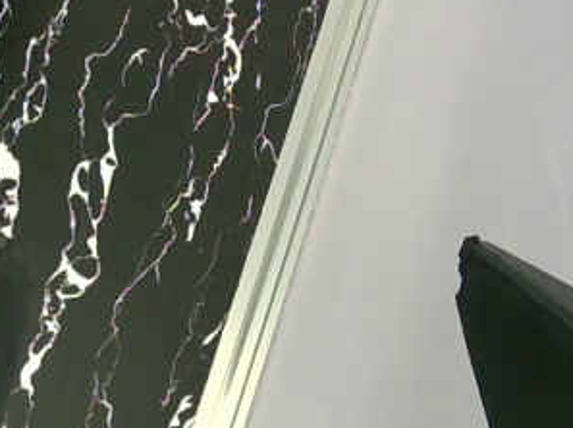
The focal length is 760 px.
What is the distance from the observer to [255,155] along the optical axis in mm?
505

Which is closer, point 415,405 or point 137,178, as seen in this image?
point 137,178

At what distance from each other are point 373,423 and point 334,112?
0.771 feet

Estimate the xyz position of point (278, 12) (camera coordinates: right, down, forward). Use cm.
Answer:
(-0.6, -13.8, 51.0)

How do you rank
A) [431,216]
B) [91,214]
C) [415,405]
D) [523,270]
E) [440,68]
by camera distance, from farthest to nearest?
[440,68] → [431,216] → [415,405] → [91,214] → [523,270]

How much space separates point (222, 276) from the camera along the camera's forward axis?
495mm

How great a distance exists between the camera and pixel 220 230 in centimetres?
49.1

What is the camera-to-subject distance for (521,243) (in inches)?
18.44

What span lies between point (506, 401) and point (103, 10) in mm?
362

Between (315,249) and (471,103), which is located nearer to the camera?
(471,103)

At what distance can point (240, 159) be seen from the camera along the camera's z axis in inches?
19.60

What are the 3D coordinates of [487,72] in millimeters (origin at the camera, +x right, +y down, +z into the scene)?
(139, -99, 528)

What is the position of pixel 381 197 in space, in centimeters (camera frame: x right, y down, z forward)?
(6.9, -1.3, 56.0)

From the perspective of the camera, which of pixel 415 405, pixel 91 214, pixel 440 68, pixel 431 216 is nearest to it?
pixel 91 214

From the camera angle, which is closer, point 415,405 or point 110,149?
point 110,149

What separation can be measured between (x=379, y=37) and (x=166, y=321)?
0.30 m

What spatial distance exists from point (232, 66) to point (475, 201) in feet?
0.60

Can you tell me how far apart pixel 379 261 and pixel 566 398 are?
44.2cm

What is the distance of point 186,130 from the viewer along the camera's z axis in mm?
468

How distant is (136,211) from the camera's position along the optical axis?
0.45 m

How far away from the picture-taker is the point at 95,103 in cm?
42.7

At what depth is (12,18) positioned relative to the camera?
1.279ft

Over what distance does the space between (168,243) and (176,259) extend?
11 millimetres
